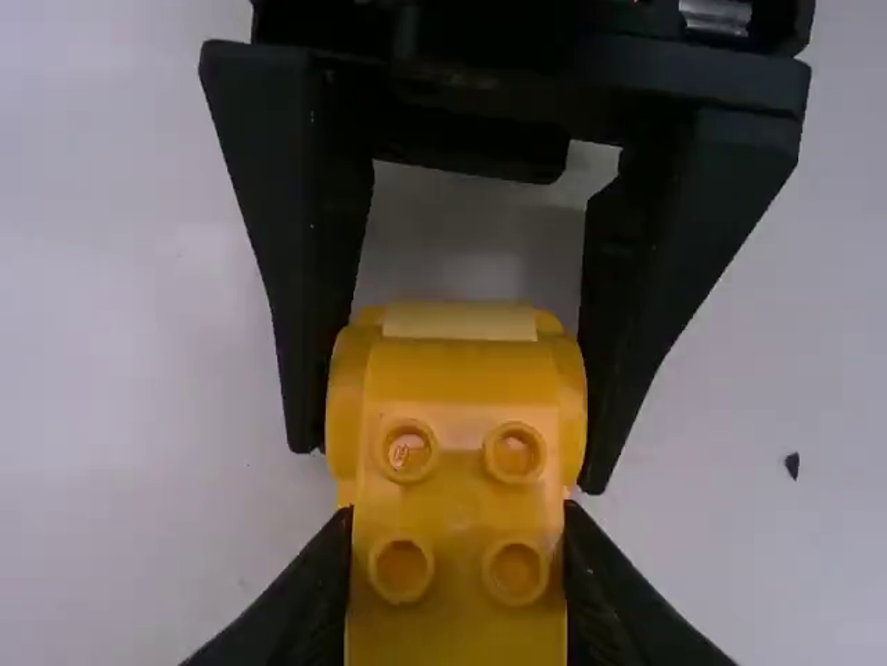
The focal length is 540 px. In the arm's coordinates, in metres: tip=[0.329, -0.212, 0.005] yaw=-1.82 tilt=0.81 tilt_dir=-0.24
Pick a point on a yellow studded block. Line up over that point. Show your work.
Yellow studded block: pixel (458, 398)
Spot straight below the gripper: (458, 534)
Offset right in the image ≈ 0.001 m
Offset up in the image ≈ 0.021 m
Image right, in the arm's axes = (cos(yaw), sin(yaw)) = (cos(-1.82), sin(-1.82)) = (-0.247, -0.969)
Image up, in the arm's axes = (-sin(yaw), cos(yaw)) = (0.969, -0.247)
Move = offset right · image right + offset up · image up = 0.001 · (-0.247, -0.969) + 0.021 · (0.969, -0.247) = (0.020, -0.006) m
Goal = tip + move = (0.329, -0.212) + (0.020, -0.006) = (0.349, -0.218) m
Distance to move = √(0.020² + (-0.006)²) = 0.021 m
Lined up to begin with (within 0.02 m)? 0.021 ≥ 0.02, so no
